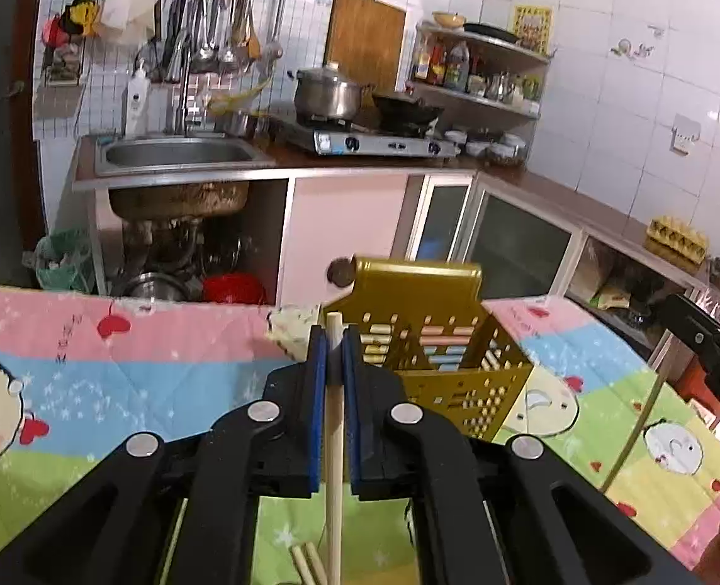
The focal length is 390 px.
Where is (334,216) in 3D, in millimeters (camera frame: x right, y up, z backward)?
(-87, 262, -1317)

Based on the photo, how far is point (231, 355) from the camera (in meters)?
0.380

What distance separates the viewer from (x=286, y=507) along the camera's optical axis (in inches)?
10.32

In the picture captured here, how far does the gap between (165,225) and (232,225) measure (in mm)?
269

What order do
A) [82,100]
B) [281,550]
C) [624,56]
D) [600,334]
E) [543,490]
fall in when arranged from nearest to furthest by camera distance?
[543,490]
[281,550]
[600,334]
[82,100]
[624,56]

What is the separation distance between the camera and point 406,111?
142.1cm

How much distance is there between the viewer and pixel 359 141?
123.9 cm

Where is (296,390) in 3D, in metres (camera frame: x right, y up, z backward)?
(-0.014, -0.022, -0.085)

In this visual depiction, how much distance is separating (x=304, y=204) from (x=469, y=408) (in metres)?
1.028

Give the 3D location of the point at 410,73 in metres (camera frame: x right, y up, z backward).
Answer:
(0.281, 1.133, -1.798)

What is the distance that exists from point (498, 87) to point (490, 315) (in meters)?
1.821

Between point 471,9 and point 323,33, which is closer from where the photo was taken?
point 323,33

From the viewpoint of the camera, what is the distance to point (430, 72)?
177.7 centimetres

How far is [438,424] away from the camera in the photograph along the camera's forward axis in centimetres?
7.2

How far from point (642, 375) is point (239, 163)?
3.487ft

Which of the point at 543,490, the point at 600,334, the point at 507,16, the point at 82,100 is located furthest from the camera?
the point at 507,16

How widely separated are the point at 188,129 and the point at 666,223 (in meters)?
1.955

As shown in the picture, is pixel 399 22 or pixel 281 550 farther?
pixel 399 22

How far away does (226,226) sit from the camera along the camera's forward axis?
1.427m

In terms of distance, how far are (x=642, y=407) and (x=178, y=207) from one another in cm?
113.0

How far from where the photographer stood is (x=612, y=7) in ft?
4.117

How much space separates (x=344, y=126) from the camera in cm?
130.3

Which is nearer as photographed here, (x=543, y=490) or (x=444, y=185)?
(x=543, y=490)
